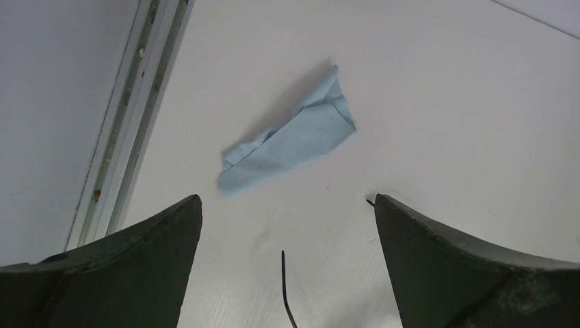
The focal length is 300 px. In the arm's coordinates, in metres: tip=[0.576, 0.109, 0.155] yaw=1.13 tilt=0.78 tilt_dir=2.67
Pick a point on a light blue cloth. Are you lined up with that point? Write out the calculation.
Light blue cloth: pixel (286, 146)
Going straight down, the gripper lands at: (285, 171)
Offset right in the picture ≈ 0.001 m
Offset up in the picture ≈ 0.023 m
Picture right, in the arm's axes = (cos(yaw), sin(yaw)) = (cos(1.13), sin(1.13)) = (0.427, 0.904)
Picture up, in the arm's axes = (-sin(yaw), cos(yaw)) = (-0.904, 0.427)
Move = offset right × picture right + offset up × picture up = 0.001 × (0.427, 0.904) + 0.023 × (-0.904, 0.427) = (-0.020, 0.011) m
Target = tip + move = (0.576, 0.109) + (-0.020, 0.011) = (0.556, 0.120) m
Length of the move = √((-0.020)² + 0.011²) = 0.023 m
Lined up (within 0.02 m)? 0.023 ≥ 0.02, so no
